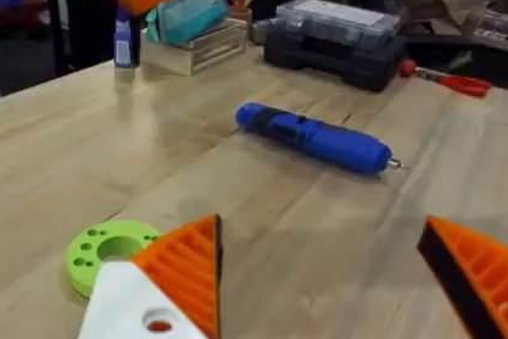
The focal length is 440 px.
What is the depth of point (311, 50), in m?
0.803
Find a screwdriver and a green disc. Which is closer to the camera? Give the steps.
Screwdriver: pixel (317, 133), depth ≈ 55.0 cm
Green disc: pixel (111, 253), depth ≈ 40.2 cm
Depths: 40.2 < 55.0
Answer: green disc
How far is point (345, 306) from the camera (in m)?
0.382
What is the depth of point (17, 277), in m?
0.379
